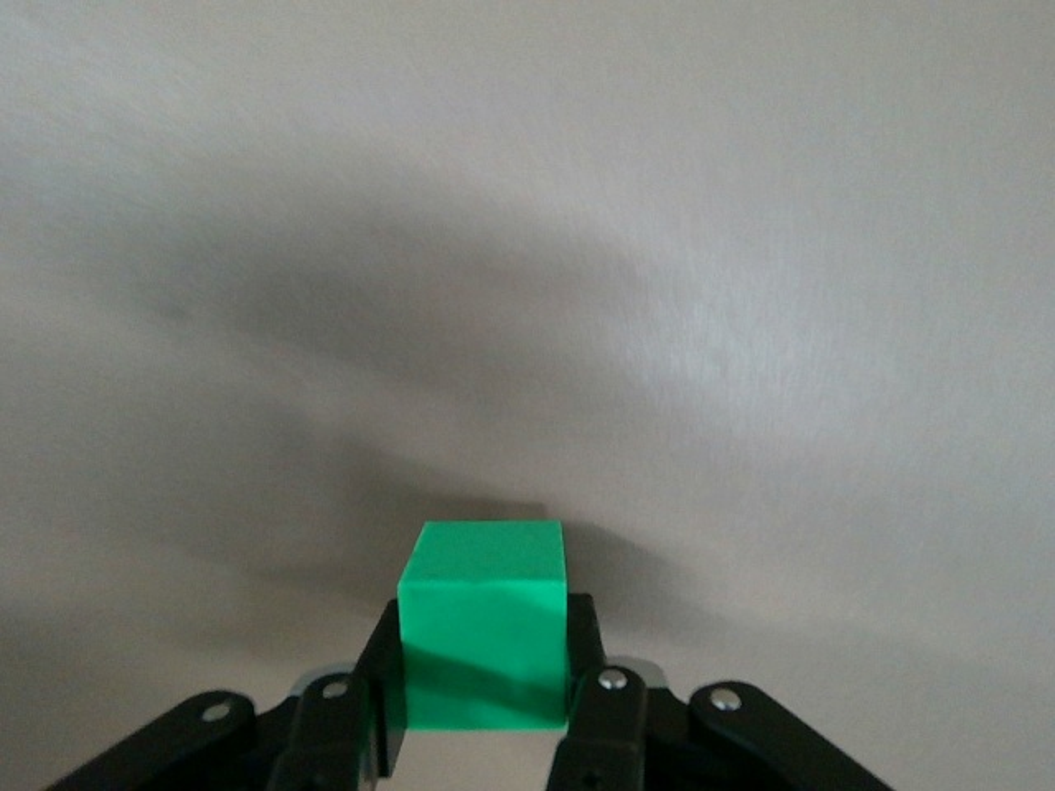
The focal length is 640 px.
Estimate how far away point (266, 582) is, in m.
0.177
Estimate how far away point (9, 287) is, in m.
0.166
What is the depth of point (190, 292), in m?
0.165
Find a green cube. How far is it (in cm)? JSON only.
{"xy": [485, 584], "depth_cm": 13.2}
